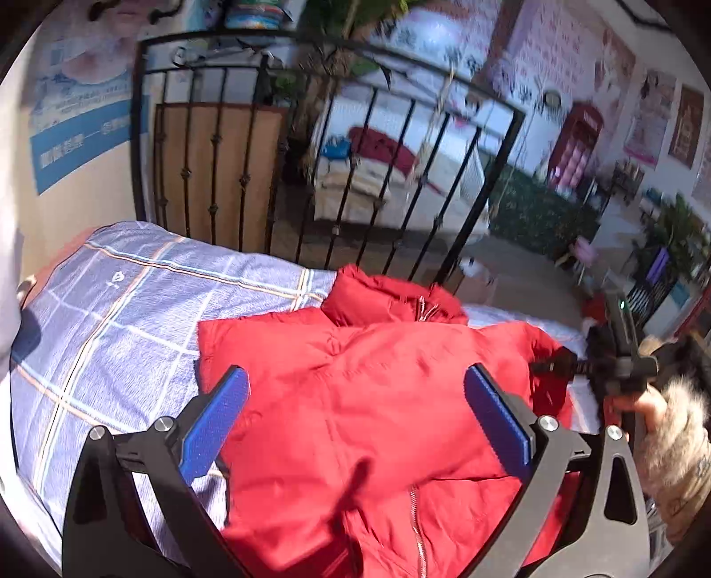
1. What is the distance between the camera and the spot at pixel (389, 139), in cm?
Roughly 152.0cm.
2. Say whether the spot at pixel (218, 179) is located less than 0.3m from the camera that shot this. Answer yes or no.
No
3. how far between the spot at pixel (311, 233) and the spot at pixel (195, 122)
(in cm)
I'd say 103.0cm.
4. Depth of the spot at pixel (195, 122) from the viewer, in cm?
Estimated at 65.5cm.
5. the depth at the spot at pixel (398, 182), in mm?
Estimated at 1435mm.
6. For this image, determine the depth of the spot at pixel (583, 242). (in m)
2.094m, roughly.
